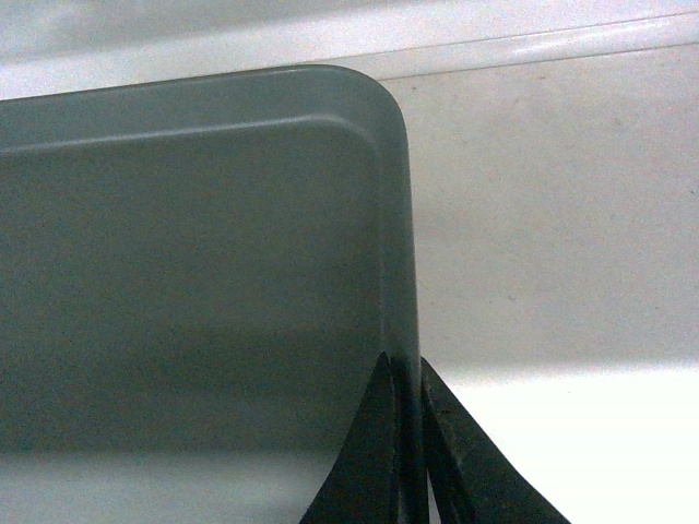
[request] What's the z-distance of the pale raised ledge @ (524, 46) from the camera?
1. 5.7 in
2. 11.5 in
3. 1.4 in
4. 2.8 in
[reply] 2. 11.5 in
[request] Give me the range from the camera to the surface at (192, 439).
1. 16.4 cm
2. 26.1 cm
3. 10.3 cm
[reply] 3. 10.3 cm
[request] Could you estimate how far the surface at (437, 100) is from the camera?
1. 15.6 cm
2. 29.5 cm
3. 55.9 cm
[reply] 2. 29.5 cm
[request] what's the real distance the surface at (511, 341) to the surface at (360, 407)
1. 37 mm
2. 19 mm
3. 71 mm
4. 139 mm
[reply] 4. 139 mm
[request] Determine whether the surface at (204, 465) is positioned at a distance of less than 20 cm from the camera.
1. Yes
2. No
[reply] 1. Yes
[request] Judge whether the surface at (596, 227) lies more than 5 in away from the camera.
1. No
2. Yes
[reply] 2. Yes
